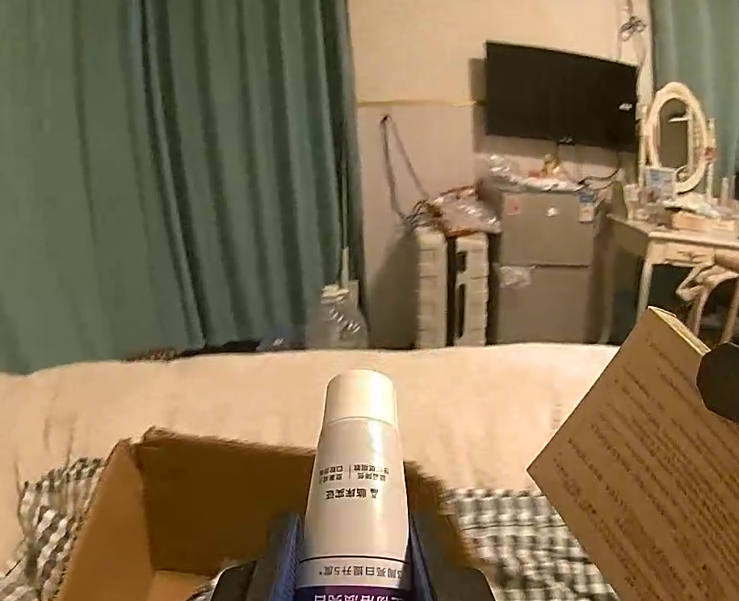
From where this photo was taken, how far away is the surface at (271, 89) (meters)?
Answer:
2.077 meters
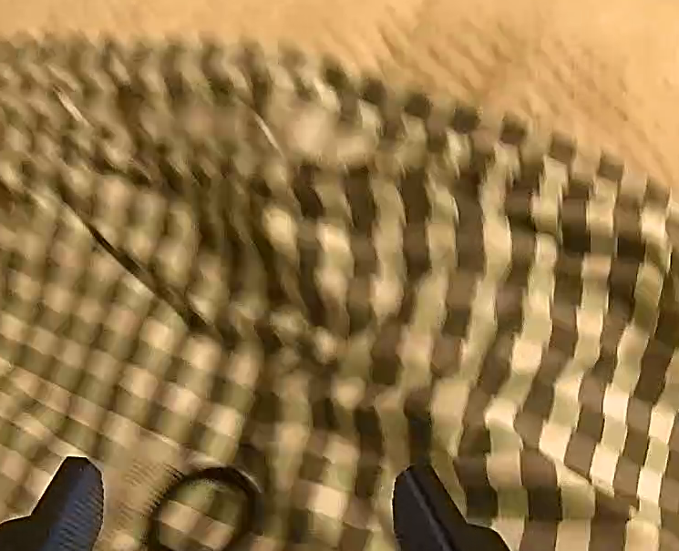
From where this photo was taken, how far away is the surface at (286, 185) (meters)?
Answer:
0.192 meters
